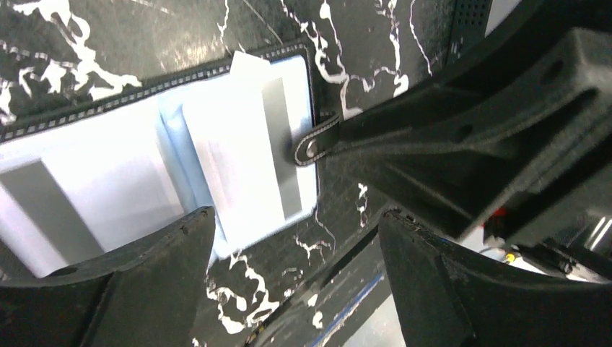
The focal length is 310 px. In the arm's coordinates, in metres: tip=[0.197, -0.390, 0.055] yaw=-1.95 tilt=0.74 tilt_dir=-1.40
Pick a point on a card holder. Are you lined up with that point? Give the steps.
Card holder: pixel (111, 153)
Where the gripper would land if lowered vertically: (264, 189)
Error right in the image: about -0.064 m
Error up in the image: about 0.039 m
Image right, in the arm's axes = (cos(yaw), sin(yaw)) = (cos(-1.95), sin(-1.95)) = (-0.370, -0.929)
Image up, in the arm's axes = (-sin(yaw), cos(yaw)) = (0.929, -0.370)
Move = error right * image right + error up * image up = -0.064 * (-0.370, -0.929) + 0.039 * (0.929, -0.370) = (0.060, 0.045) m
Goal = tip + move = (0.197, -0.390) + (0.060, 0.045) = (0.257, -0.345) m
Distance to move = sqrt(0.060^2 + 0.045^2) = 0.075 m
Lined up (within 0.02 m)? 0.075 >= 0.02, so no
